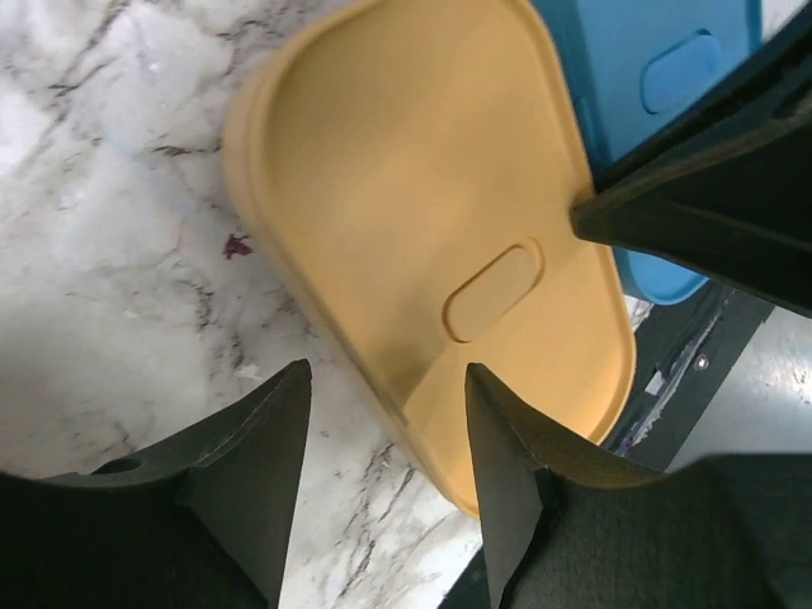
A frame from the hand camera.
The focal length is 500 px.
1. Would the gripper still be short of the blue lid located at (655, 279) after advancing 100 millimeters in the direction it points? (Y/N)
N
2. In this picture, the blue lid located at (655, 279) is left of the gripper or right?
right
